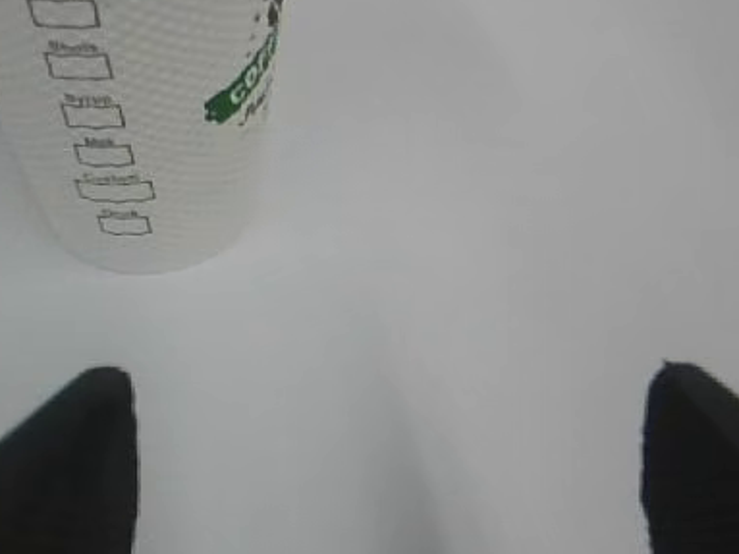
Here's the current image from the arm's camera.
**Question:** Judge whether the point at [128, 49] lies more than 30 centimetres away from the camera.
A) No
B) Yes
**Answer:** A) No

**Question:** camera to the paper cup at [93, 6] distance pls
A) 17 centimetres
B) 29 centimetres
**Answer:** A) 17 centimetres

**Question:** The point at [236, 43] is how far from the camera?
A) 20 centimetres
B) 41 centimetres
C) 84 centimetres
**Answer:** A) 20 centimetres

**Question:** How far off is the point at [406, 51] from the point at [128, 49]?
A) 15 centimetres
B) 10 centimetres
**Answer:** A) 15 centimetres

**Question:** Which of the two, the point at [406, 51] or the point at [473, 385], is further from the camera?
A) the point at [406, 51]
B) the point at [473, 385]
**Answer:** A) the point at [406, 51]

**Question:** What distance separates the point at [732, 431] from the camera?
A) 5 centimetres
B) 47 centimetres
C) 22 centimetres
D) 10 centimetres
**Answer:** D) 10 centimetres

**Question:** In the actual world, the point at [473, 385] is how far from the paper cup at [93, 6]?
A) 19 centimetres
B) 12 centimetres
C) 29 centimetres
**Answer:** B) 12 centimetres

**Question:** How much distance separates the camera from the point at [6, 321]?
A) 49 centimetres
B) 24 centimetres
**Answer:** B) 24 centimetres

